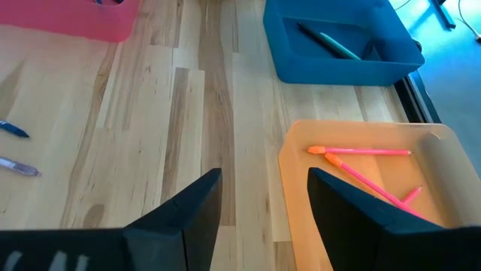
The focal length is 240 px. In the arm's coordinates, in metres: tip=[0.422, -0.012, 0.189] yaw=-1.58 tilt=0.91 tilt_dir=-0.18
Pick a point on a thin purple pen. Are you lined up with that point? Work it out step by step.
Thin purple pen: at (22, 168)
Going straight down, the gripper lands at: (217, 239)
Error right in the picture ≈ -0.213 m
Error up in the picture ≈ 0.060 m
Picture right, in the arm's axes = (cos(yaw), sin(yaw)) = (cos(-1.58), sin(-1.58)) = (-0.009, -1.000)
Picture up, in the arm's axes = (-sin(yaw), cos(yaw)) = (1.000, -0.009)
Move = error right × picture right + error up × picture up = -0.213 × (-0.009, -1.000) + 0.060 × (1.000, -0.009) = (0.062, 0.212) m
New position = tip + move = (0.422, -0.012) + (0.062, 0.212) = (0.484, 0.200) m
Distance to move = √(0.062² + 0.212²) = 0.221 m
Lined up (within 0.02 m)? 0.221 ≥ 0.02, so no
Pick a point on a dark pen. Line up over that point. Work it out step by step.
Dark pen: at (5, 125)
Going straight down, the gripper lands at: (217, 239)
Error right in the picture ≈ -0.249 m
Error up in the picture ≈ 0.109 m
Picture right, in the arm's axes = (cos(yaw), sin(yaw)) = (cos(-1.58), sin(-1.58)) = (-0.009, -1.000)
Picture up, in the arm's axes = (-sin(yaw), cos(yaw)) = (1.000, -0.009)
Move = error right × picture right + error up × picture up = -0.249 × (-0.009, -1.000) + 0.109 × (1.000, -0.009) = (0.111, 0.248) m
New position = tip + move = (0.422, -0.012) + (0.111, 0.248) = (0.533, 0.236) m
Distance to move = √(0.111² + 0.248²) = 0.272 m
Lined up before the move (within 0.02 m)? 0.272 ≥ 0.02, so no
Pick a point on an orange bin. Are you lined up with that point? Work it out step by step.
Orange bin: at (437, 168)
Going straight down, the gripper lands at: (217, 239)
Error right in the picture ≈ 0.328 m
Error up in the picture ≈ 0.107 m
Picture right, in the arm's axes = (cos(yaw), sin(yaw)) = (cos(-1.58), sin(-1.58)) = (-0.009, -1.000)
Picture up, in the arm's axes = (-sin(yaw), cos(yaw)) = (1.000, -0.009)
Move = error right × picture right + error up × picture up = 0.328 × (-0.009, -1.000) + 0.107 × (1.000, -0.009) = (0.104, -0.329) m
New position = tip + move = (0.422, -0.012) + (0.104, -0.329) = (0.526, -0.341) m
Distance to move = √(0.104² + (-0.329)²) = 0.345 m
Lined up (within 0.02 m)? 0.345 ≥ 0.02, so no
